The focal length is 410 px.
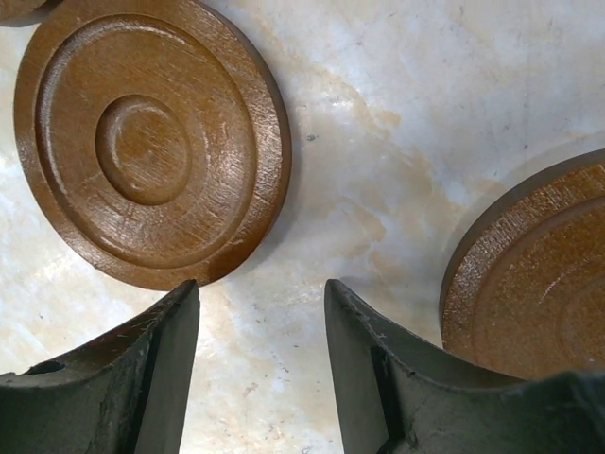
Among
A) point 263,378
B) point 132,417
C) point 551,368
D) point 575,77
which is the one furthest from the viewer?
point 263,378

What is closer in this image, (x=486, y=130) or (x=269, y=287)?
(x=486, y=130)

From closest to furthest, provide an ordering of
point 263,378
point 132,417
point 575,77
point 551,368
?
point 132,417
point 575,77
point 551,368
point 263,378

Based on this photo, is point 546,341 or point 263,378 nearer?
point 546,341

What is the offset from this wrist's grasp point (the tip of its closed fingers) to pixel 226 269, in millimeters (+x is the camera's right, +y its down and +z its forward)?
(-14, -6, 4)

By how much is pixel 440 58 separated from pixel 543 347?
97 mm

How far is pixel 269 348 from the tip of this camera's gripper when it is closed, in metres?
0.038

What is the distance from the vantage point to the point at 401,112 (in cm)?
13.0

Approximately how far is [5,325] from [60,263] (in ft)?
0.209

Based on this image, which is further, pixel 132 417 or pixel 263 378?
pixel 263 378

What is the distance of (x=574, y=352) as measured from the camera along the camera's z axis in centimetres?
13.6

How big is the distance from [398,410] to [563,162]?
9.5 cm

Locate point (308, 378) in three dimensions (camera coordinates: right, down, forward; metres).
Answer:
(0.002, 0.064, 0.172)

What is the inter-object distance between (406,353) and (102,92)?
131 millimetres

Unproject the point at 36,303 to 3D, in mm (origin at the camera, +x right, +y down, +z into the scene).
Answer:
(-134, 38, 195)

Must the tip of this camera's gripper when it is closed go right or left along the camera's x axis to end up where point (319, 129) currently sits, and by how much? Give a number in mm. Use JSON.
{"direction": "right", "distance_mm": 21}

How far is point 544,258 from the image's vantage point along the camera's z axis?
127 millimetres

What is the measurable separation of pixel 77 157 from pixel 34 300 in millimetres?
91

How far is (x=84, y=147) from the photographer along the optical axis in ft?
0.489

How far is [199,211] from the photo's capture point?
14.8cm

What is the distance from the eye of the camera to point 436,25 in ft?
0.394

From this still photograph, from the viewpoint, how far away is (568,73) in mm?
117

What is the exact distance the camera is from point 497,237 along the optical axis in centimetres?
12.6

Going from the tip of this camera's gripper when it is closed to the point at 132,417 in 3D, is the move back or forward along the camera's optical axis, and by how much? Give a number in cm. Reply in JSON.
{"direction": "back", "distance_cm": 7.8}

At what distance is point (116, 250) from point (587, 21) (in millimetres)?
171

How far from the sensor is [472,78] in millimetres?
123

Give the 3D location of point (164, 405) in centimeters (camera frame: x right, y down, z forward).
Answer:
(-3.2, 4.2, 9.3)
